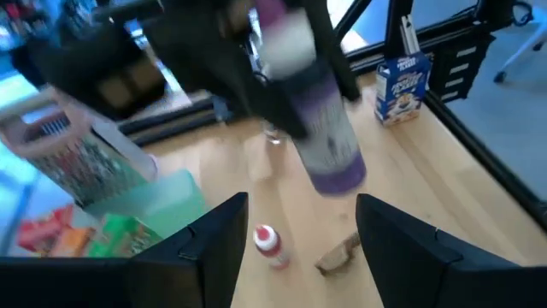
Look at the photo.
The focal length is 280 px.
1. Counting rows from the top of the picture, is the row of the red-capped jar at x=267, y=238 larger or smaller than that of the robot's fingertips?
larger
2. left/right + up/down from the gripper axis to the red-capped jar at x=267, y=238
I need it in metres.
0.022 metres to the left, 0.157 metres down
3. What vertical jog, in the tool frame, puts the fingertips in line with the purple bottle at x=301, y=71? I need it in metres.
0.048 metres up
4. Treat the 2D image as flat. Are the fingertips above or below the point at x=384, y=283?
above
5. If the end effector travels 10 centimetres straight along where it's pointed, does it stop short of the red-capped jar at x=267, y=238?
yes
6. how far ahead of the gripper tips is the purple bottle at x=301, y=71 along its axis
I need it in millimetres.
44 millimetres
